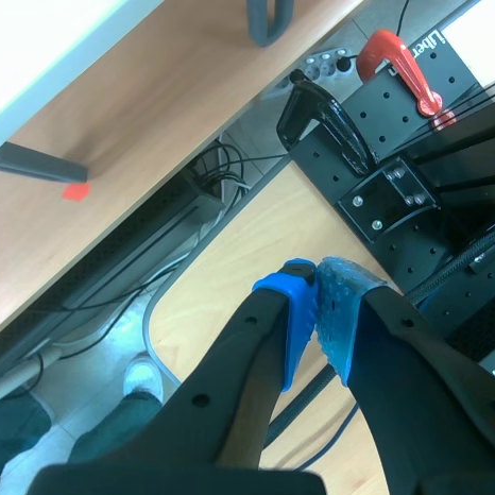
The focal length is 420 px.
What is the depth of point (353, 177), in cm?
41.2
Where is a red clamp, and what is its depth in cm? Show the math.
Position in the image: (399, 66)
Endpoints: (363, 47), (441, 99)
Size in pixels = sqrt((441 - 363)^2 + (99 - 47)^2) = 94 px
Real size: about 9.7 cm
Depth = focal length * real size / size in pixels = 420 * 9.7 / 94 = 43.3 cm
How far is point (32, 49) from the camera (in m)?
0.200
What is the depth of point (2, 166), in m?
0.282
